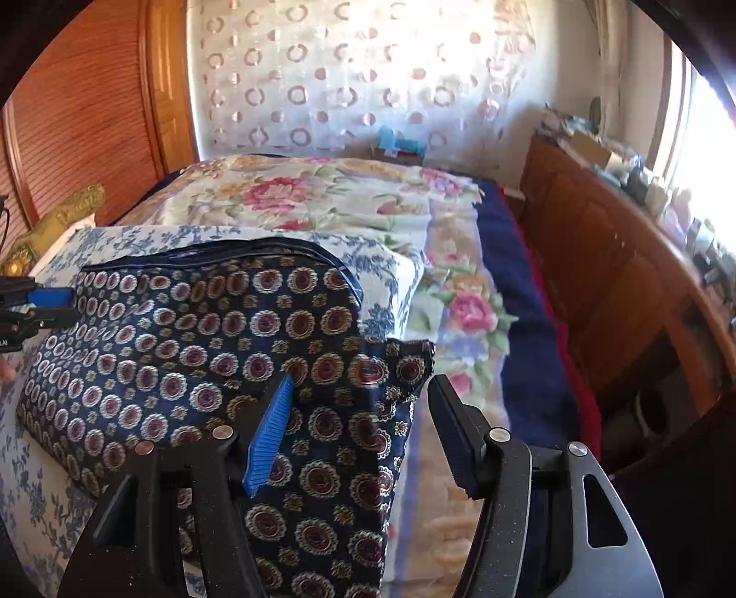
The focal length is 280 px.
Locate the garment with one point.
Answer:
(193, 331)

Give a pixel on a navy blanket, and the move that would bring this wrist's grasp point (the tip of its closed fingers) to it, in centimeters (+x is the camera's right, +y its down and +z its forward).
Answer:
[520, 299], offset (36.4, -4.7, 45.0)

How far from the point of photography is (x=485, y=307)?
1.837 ft

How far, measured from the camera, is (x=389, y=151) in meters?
1.505

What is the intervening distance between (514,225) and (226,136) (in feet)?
6.549

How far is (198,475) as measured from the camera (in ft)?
0.170

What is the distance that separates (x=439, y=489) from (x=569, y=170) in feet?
4.915

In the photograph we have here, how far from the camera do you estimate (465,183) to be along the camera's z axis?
103.7 centimetres

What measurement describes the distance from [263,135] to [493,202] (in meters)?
1.606

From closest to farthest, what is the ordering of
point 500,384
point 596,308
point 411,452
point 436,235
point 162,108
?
1. point 411,452
2. point 500,384
3. point 436,235
4. point 596,308
5. point 162,108

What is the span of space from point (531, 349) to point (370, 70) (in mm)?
1727

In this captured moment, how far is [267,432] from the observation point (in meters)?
0.079

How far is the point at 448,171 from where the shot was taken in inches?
65.00

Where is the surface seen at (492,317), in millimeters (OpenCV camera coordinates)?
(272, 27, 544)

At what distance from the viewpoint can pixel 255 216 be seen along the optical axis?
0.791 meters

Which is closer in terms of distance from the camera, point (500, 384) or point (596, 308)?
point (500, 384)

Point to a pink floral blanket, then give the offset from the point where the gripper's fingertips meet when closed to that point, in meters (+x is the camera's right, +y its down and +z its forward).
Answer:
(321, 197), offset (-0.137, -0.393, 0.760)

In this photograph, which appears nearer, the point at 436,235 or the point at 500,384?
the point at 500,384

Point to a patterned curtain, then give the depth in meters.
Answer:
[345, 77], 1.321 meters

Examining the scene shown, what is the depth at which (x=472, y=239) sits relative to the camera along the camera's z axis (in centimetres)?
74.2

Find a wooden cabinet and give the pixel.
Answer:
(620, 285)

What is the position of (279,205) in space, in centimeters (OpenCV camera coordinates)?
(-26.8, -32.0, 84.4)
